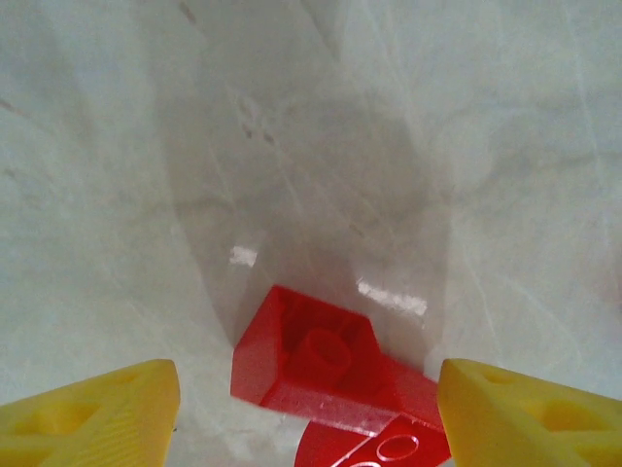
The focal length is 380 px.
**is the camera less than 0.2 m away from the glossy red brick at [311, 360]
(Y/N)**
Y.

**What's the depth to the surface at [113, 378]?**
Close to 0.078 m.

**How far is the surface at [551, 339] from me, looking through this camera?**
That's 0.128 m.

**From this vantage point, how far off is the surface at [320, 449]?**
0.115 m.

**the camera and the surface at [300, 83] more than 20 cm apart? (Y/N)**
N.

